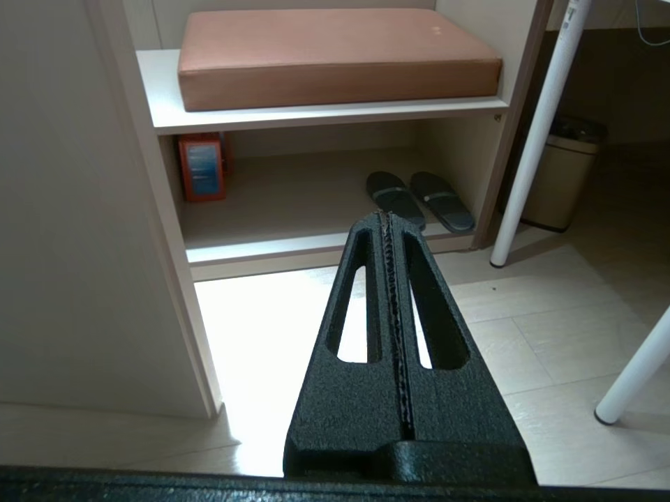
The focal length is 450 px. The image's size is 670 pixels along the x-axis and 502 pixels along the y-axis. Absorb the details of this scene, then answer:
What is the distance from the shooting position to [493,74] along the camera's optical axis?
1010mm

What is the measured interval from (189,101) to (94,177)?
45.0 cm

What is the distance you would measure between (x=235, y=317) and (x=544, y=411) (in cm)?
70.0

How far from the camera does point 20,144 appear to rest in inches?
19.93

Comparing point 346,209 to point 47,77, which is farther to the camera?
point 346,209

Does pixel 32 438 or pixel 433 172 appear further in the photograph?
pixel 433 172

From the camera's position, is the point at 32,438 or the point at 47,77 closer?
the point at 47,77

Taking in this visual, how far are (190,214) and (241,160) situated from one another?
11.37 inches

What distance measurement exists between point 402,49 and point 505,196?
56.0cm

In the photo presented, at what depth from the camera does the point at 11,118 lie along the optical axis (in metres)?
0.487

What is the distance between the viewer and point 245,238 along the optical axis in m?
1.194

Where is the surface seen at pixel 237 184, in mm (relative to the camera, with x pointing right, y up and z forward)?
(-294, 201, 1357)

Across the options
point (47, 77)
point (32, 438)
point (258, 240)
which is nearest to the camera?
point (47, 77)

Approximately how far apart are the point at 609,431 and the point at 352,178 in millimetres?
916

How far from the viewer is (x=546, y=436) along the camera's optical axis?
0.852 metres

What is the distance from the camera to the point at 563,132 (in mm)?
1197

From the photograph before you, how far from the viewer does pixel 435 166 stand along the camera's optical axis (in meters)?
1.416

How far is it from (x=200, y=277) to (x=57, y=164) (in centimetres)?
65.4

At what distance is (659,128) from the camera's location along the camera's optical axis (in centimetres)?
177.3

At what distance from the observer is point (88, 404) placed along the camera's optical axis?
2.773 ft

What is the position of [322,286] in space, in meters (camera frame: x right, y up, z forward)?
(-0.033, -0.090, 1.141)

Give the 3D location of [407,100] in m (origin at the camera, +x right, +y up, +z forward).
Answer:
(0.163, 0.338, 0.999)

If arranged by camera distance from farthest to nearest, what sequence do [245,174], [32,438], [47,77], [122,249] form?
[245,174] > [32,438] > [122,249] > [47,77]
